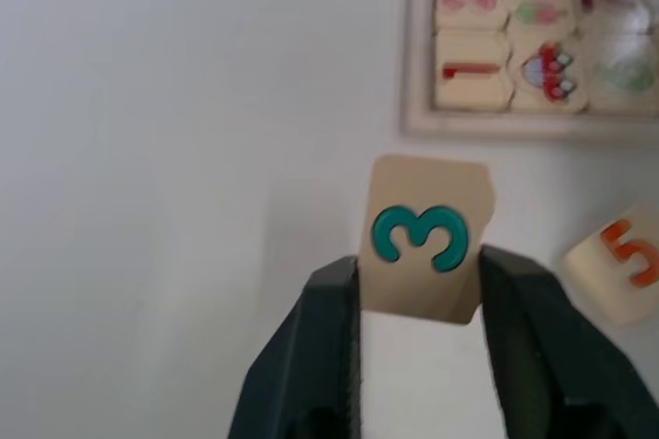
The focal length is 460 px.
Suppose the tile at column 472, row 81 gets nudged to the right in the picture; would it end up more centred?

no

If the photo were mistakenly rotated 180 degrees and then flipped top-to-bottom, which side of centre would the tile at column 472, row 81 be on, right or left?

left

